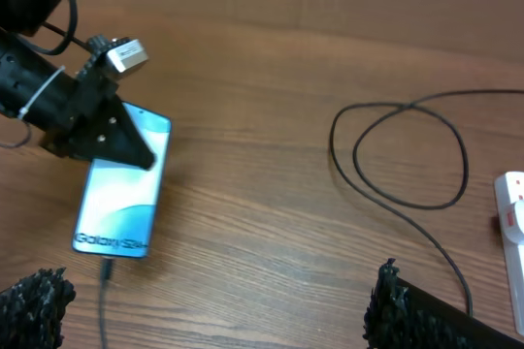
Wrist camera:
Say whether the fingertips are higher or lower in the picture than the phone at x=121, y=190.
The fingertips are lower in the picture.
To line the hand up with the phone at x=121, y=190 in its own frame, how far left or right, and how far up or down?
Go 98 mm left and 71 mm down.
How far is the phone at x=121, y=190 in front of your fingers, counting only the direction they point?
199 mm from the fingertips.
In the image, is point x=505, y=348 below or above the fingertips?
In the image, point x=505, y=348 is below the fingertips.
